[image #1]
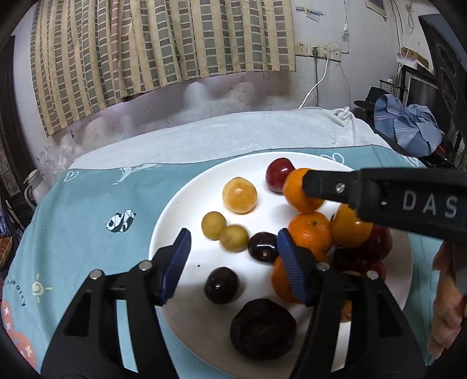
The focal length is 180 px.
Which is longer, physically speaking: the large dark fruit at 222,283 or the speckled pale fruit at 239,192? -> the speckled pale fruit
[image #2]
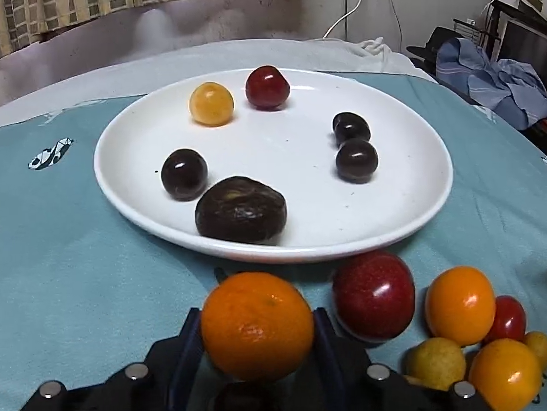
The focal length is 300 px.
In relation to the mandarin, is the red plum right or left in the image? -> right
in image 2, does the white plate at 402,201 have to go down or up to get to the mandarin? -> down
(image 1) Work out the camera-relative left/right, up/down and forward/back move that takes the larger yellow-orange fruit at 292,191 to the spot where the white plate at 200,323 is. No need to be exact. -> left by 7 centimeters; down by 10 centimeters; back by 4 centimeters
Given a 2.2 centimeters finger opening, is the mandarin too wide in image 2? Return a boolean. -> true
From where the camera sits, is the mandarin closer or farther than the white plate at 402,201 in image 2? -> closer
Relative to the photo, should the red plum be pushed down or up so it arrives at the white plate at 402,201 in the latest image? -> up
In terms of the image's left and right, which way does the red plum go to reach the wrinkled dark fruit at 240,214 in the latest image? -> left
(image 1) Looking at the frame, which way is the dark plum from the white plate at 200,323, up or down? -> up
